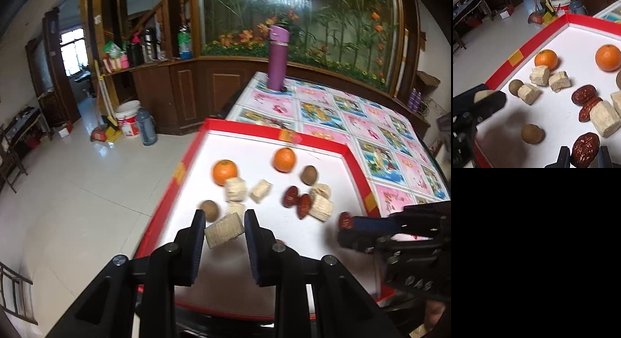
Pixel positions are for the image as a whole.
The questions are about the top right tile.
- Tell me how far into the scene the red date at (585,150) sits, measured from the camera.
Options: 191mm | 101mm
- 101mm
- Between the point at (517,82) and the point at (551,47), which is further from where the shot was taken?
Options: the point at (517,82) | the point at (551,47)
- the point at (551,47)
- Tell me the distance between the camera and the point at (551,28).
Options: 278mm | 588mm | 404mm
- 278mm
